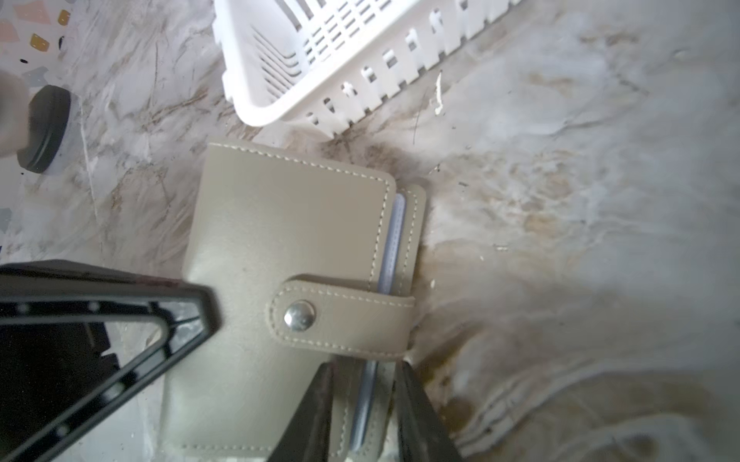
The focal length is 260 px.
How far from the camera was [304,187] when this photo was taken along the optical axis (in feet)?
0.296

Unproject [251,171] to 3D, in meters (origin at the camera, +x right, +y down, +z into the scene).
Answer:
(-0.039, -0.019, 0.089)

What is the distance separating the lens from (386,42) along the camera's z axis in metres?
0.089

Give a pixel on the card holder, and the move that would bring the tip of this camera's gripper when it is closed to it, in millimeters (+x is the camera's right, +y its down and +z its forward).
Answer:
(280, 240), offset (-30, -47, -6)

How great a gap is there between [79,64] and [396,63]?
500mm

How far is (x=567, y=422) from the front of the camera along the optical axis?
0.079m

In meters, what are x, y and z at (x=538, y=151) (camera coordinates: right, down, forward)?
(0.063, -0.026, 0.094)

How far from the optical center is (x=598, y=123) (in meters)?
0.087

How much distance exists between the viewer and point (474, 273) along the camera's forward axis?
97 mm

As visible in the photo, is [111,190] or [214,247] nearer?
[214,247]

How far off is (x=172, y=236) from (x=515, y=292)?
0.707 ft

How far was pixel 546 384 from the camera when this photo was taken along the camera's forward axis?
0.271 feet

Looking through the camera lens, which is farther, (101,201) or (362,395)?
(101,201)

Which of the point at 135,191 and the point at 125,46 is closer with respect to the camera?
the point at 135,191

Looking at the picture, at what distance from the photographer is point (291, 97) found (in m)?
0.095

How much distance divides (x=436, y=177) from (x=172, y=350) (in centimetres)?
11.3

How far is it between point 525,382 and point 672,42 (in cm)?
11.2

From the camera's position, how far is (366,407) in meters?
0.095
